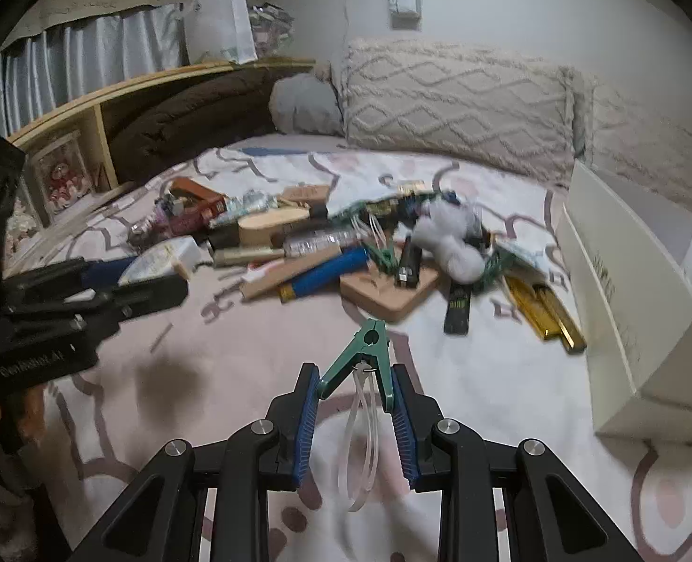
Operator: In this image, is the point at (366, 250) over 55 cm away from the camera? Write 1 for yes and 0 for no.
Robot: 0
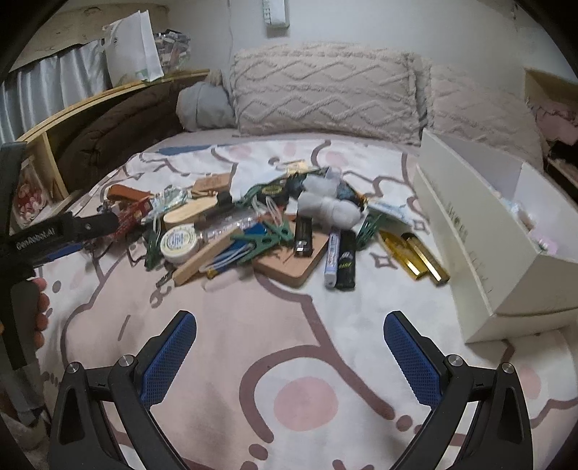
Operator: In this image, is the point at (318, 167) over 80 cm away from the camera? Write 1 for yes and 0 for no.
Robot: 0
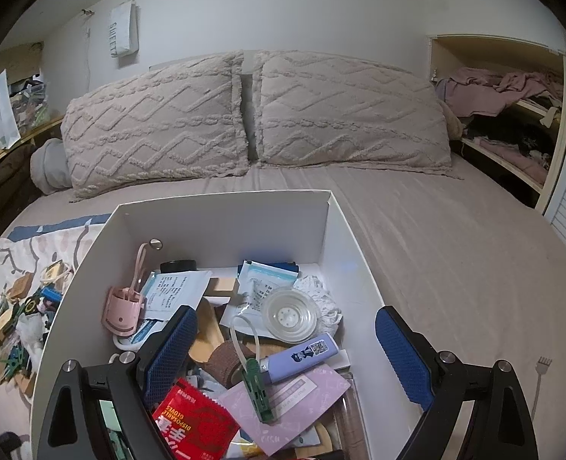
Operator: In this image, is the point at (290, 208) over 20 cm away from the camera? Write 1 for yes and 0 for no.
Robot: 1
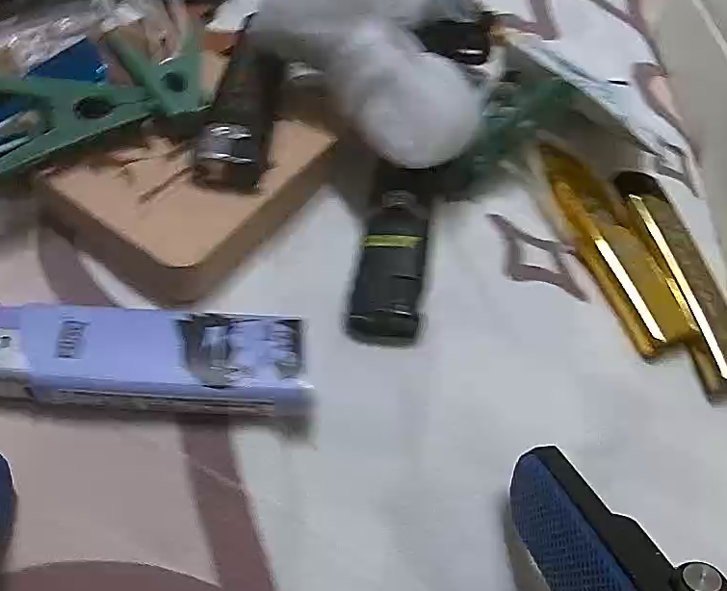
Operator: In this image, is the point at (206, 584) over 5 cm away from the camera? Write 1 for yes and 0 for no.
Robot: 1
